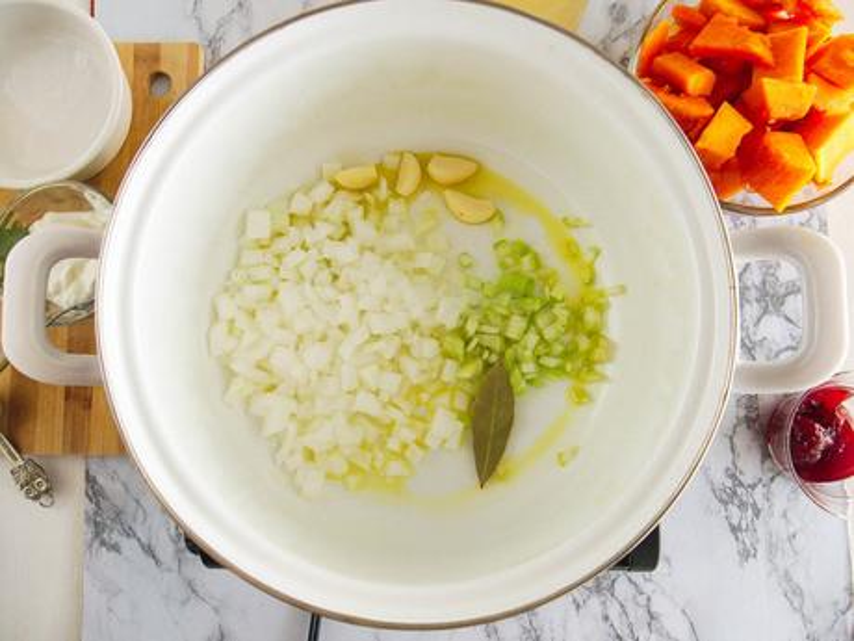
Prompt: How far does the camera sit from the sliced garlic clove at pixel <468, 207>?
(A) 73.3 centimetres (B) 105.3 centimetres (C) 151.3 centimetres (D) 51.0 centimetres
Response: (A)

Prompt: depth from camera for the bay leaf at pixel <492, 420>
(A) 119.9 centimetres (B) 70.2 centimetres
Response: (B)

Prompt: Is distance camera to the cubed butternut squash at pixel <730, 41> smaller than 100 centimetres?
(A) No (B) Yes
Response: (B)

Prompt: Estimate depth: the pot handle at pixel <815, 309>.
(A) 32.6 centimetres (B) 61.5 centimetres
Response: (B)

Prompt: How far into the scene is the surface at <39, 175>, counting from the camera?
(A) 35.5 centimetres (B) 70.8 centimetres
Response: (B)

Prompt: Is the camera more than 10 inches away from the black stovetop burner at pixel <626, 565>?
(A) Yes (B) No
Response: (A)

